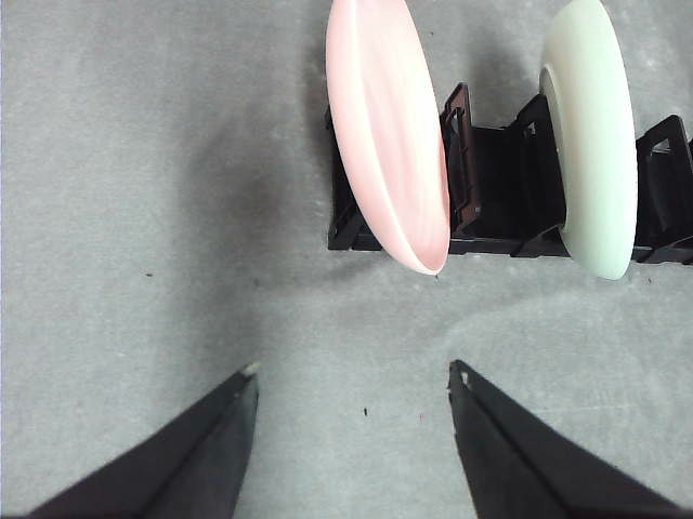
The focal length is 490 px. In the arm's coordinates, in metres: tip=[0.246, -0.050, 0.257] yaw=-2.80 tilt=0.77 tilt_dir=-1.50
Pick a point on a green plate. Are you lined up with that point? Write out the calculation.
Green plate: at (596, 130)
Going straight down, the gripper lands at: (269, 428)
Offset right in the picture ≈ 0.159 m
Offset up in the picture ≈ 0.155 m
Picture right, in the arm's axes = (cos(yaw), sin(yaw)) = (cos(-2.80), sin(-2.80)) = (-0.942, -0.335)
Picture up, in the arm's axes = (-sin(yaw), cos(yaw)) = (0.335, -0.942)
Move = offset right × picture right + offset up × picture up = 0.159 × (-0.942, -0.335) + 0.155 × (0.335, -0.942) = (-0.098, -0.199) m
Goal = tip + move = (0.246, -0.050) + (-0.098, -0.199) = (0.148, -0.249) m
Distance to move = √((-0.098)² + (-0.199)²) = 0.222 m
Lined up (within 0.02 m)? 0.222 ≥ 0.02, so no
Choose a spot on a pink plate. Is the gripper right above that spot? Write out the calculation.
Pink plate: at (390, 130)
Going straight down, the gripper lands at: (269, 428)
Offset right in the picture ≈ 0.060 m
Offset up in the picture ≈ 0.187 m
Picture right, in the arm's axes = (cos(yaw), sin(yaw)) = (cos(-2.80), sin(-2.80)) = (-0.942, -0.335)
Picture up, in the arm's axes = (-sin(yaw), cos(yaw)) = (0.335, -0.942)
Move = offset right × picture right + offset up × picture up = 0.060 × (-0.942, -0.335) + 0.187 × (0.335, -0.942) = (0.006, -0.196) m
Goal = tip + move = (0.246, -0.050) + (0.006, -0.196) = (0.252, -0.246) m
Distance to move = √(0.006² + (-0.196)²) = 0.196 m
Lined up (within 0.02 m)? 0.196 ≥ 0.02, so no
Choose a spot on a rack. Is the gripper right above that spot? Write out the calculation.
Rack: at (498, 207)
Going straight down, the gripper lands at: (269, 428)
Offset right in the picture ≈ 0.184 m
Offset up in the picture ≈ 0.182 m
Picture right, in the arm's axes = (cos(yaw), sin(yaw)) = (cos(-2.80), sin(-2.80)) = (-0.942, -0.335)
Picture up, in the arm's axes = (-sin(yaw), cos(yaw)) = (0.335, -0.942)
Move = offset right × picture right + offset up × picture up = 0.184 × (-0.942, -0.335) + 0.182 × (0.335, -0.942) = (-0.112, -0.233) m
Goal = tip + move = (0.246, -0.050) + (-0.112, -0.233) = (0.134, -0.283) m
Distance to move = √((-0.112)² + (-0.233)²) = 0.259 m
Lined up (within 0.02 m)? 0.259 ≥ 0.02, so no
